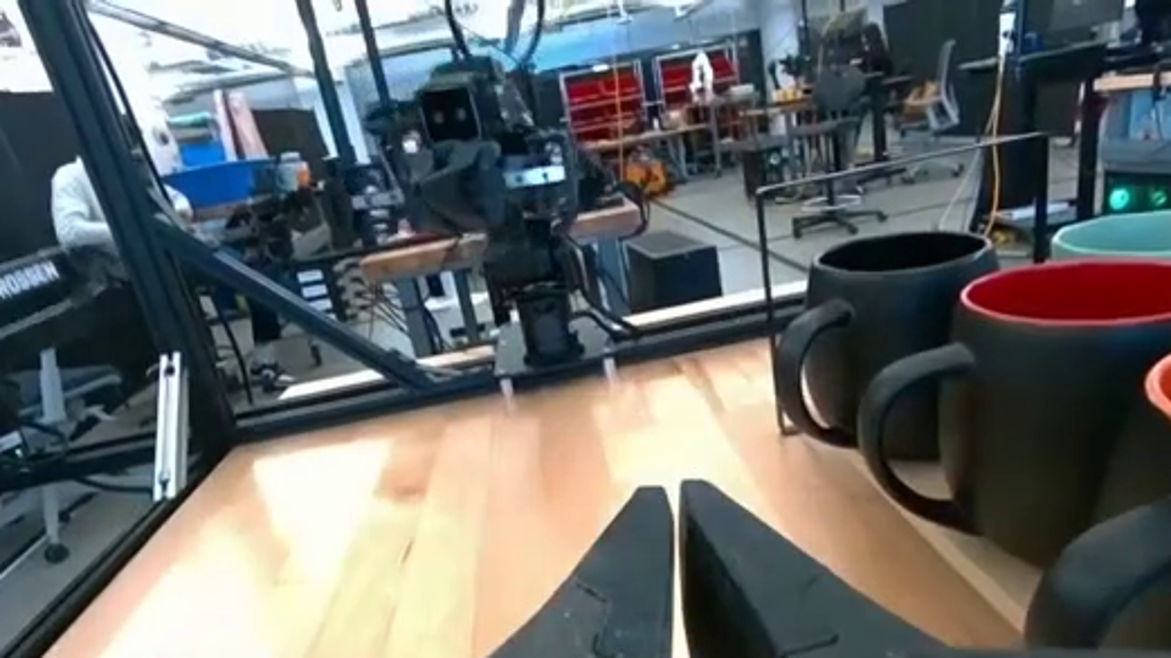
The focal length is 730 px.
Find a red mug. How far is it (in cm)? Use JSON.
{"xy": [1079, 391], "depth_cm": 26.9}
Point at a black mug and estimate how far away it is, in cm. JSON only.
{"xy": [900, 337], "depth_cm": 36.4}
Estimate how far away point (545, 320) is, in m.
0.748
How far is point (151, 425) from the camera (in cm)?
77.6
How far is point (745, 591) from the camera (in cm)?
7.2
